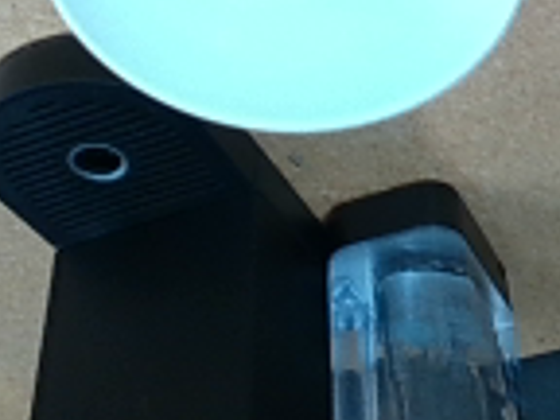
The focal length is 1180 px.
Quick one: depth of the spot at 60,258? Approx. 0.630 m.
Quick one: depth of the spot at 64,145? Approx. 0.569 m.
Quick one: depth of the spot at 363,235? Approx. 0.636 m.
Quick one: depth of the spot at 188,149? Approx. 0.570 m.
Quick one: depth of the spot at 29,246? Approx. 0.689 m.
